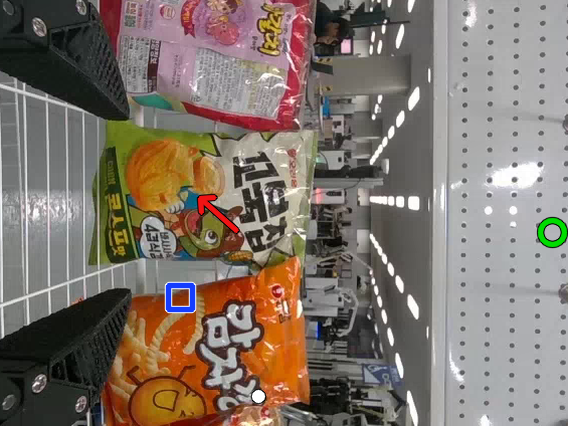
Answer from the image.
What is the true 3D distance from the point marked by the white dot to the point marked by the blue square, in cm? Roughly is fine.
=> 13
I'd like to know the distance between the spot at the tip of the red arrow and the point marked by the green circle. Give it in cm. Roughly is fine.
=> 36
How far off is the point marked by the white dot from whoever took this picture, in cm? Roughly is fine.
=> 42
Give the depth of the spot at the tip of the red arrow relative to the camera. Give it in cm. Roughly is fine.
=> 41
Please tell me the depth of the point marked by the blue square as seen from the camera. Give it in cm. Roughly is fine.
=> 41
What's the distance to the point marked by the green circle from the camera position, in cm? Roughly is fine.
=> 40
